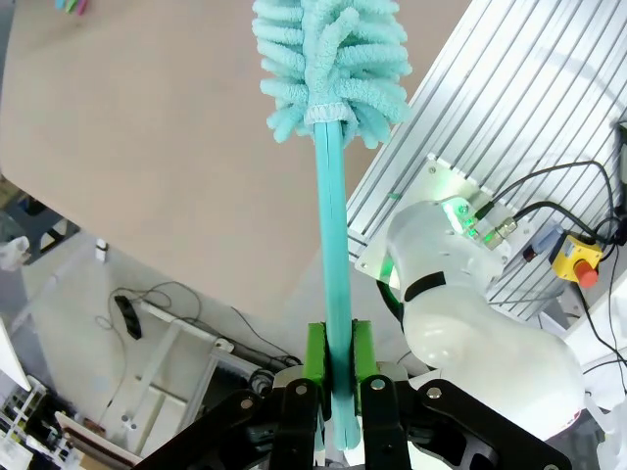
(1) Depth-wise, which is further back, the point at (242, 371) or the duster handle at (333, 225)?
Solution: the point at (242, 371)
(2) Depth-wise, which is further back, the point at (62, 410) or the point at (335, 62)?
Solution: the point at (62, 410)
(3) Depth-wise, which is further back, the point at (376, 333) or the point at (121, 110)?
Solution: the point at (376, 333)
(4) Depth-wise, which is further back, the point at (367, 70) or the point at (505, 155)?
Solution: the point at (505, 155)
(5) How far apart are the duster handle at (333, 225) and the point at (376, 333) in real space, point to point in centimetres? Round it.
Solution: 173 cm
